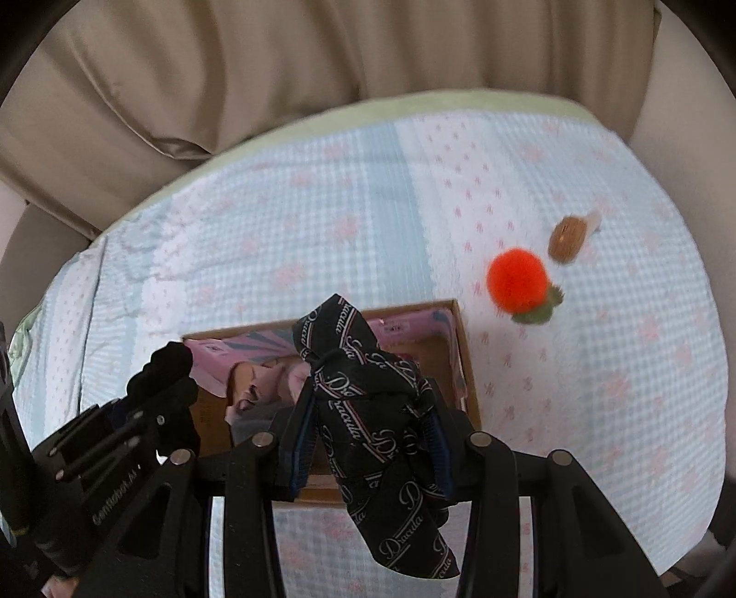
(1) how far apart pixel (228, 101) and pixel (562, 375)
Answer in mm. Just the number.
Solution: 831
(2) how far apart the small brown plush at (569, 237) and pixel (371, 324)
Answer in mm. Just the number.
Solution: 263
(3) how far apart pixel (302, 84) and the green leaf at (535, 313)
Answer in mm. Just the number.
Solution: 658
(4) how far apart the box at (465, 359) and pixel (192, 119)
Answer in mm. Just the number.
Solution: 754
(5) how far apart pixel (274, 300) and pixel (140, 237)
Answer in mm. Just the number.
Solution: 551
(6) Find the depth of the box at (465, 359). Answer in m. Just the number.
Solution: 0.212
